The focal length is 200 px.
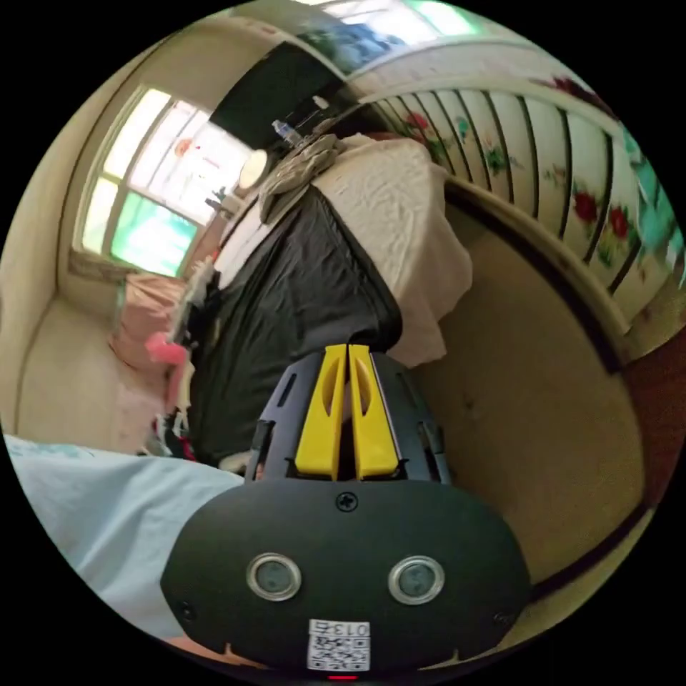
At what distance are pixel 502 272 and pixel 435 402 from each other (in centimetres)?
77.5

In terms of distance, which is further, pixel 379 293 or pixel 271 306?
pixel 271 306

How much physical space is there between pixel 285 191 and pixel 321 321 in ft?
1.951

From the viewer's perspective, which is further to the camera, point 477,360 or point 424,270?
point 477,360

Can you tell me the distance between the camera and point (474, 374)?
0.821 m

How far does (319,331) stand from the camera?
0.286 m

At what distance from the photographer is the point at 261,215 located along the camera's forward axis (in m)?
0.609

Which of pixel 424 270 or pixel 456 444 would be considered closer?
pixel 424 270

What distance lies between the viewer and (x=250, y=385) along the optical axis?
0.369 m

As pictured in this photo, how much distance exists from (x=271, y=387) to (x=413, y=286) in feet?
0.880

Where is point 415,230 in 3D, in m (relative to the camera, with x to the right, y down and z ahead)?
(0.095, -0.159, 0.232)

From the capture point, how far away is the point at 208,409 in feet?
1.598

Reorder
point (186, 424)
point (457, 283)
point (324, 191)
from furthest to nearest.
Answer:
point (186, 424) > point (324, 191) > point (457, 283)

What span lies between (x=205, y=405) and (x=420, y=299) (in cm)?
62.9

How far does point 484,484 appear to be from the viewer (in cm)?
63.9

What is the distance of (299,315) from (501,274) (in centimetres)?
108.3

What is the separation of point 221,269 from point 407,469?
1.182 metres

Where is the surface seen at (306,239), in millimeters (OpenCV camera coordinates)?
(-85, -240, 400)

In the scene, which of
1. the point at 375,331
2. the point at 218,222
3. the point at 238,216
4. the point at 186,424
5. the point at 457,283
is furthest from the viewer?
the point at 218,222

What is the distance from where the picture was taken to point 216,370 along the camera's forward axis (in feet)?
1.682

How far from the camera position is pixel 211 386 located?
1.666 ft

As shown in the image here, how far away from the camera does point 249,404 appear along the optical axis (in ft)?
1.166

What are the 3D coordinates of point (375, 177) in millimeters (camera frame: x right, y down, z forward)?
(65, -358, 326)
